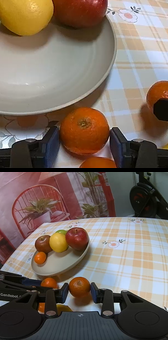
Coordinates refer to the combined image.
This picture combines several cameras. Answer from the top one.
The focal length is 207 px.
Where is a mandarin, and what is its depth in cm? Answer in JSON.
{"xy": [84, 130], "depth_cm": 14.1}
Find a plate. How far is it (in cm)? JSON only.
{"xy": [32, 89], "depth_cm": 18.7}
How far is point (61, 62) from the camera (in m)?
0.21
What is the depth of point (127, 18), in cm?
28.4
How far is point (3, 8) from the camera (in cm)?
17.4
